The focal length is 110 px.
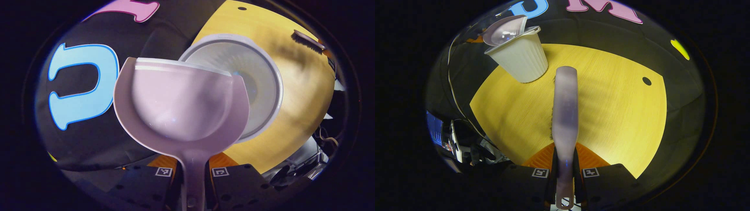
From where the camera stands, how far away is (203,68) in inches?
6.10

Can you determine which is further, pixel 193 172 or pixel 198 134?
pixel 198 134

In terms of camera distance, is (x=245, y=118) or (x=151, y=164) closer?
(x=151, y=164)

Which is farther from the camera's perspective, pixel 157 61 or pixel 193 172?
pixel 157 61

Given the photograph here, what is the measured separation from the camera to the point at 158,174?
0.06 metres

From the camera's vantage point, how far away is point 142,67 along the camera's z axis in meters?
0.14

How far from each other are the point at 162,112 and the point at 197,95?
0.06 metres

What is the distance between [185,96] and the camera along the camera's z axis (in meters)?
0.15

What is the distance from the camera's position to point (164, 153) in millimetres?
100

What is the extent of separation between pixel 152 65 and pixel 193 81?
0.225 ft

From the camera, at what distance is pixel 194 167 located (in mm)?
89

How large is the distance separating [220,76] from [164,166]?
165 millimetres

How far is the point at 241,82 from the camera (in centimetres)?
15.3

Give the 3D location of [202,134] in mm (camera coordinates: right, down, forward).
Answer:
(21, 47, 141)

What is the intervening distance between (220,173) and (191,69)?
155 millimetres

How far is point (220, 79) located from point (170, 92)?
85 mm

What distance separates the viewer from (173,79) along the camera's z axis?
14.6 centimetres

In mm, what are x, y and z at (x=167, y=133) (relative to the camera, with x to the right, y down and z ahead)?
(-27, 42, 135)

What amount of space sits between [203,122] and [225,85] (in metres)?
0.08

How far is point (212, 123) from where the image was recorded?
147 mm

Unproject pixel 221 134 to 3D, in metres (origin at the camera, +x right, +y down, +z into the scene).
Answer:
(0.048, 0.046, 0.135)
